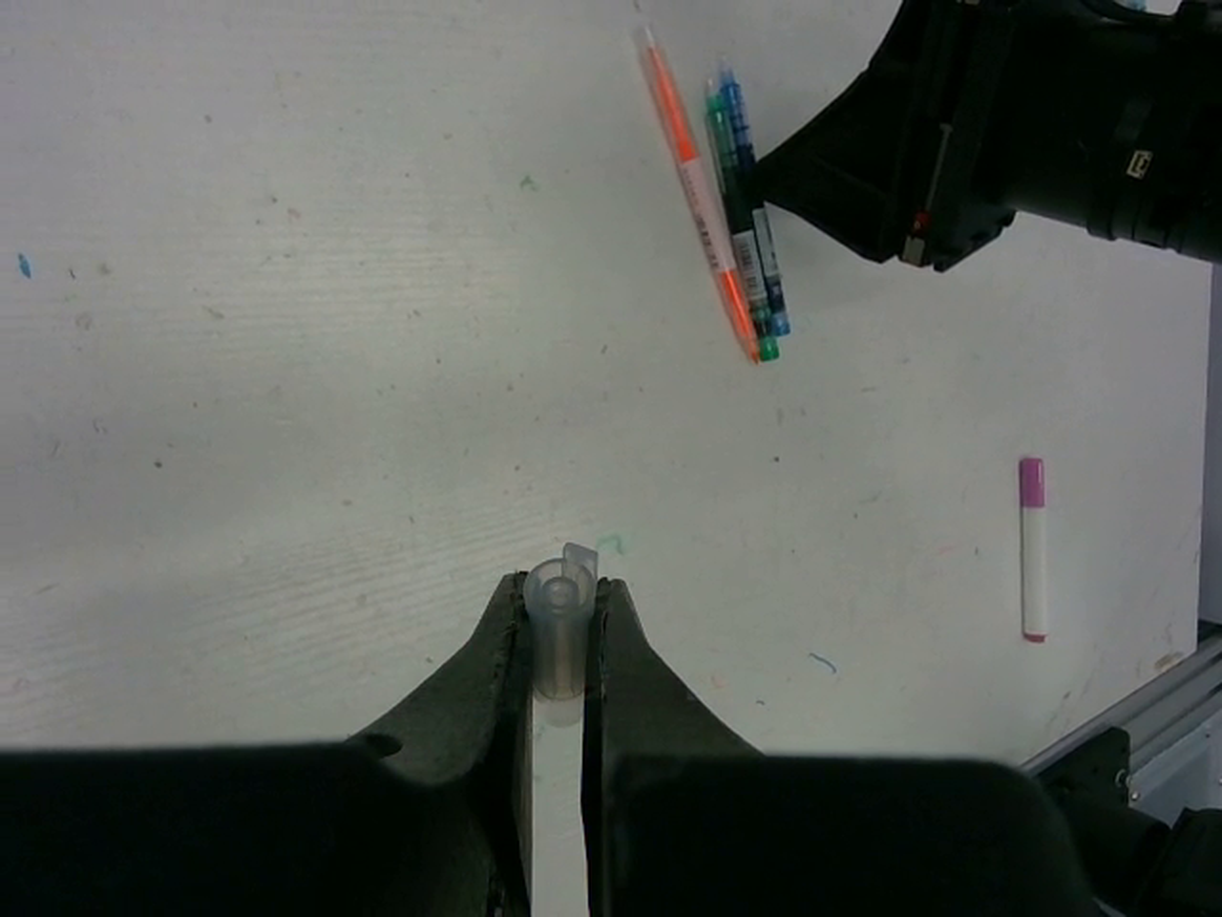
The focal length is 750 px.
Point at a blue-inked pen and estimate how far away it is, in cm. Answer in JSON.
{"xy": [745, 153], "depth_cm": 32.0}
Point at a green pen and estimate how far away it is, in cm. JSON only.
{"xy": [739, 220], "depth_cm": 32.5}
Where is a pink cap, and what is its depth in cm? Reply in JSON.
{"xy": [1033, 467], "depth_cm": 46.4}
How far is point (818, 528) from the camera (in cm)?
37.9
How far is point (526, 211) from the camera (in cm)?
28.0
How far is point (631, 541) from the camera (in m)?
0.320
